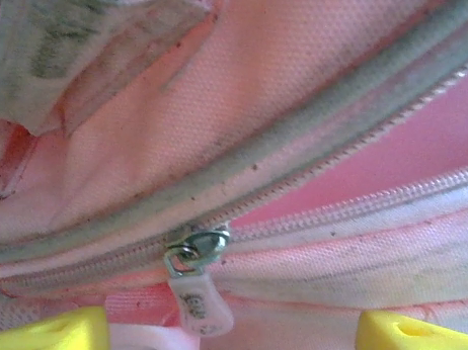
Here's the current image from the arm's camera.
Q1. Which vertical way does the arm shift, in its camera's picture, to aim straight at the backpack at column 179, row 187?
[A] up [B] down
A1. A

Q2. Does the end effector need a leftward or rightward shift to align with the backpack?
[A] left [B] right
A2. A

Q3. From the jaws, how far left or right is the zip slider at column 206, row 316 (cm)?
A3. 0.6 cm to the left.

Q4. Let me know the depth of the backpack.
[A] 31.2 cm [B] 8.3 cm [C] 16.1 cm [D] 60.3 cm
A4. B

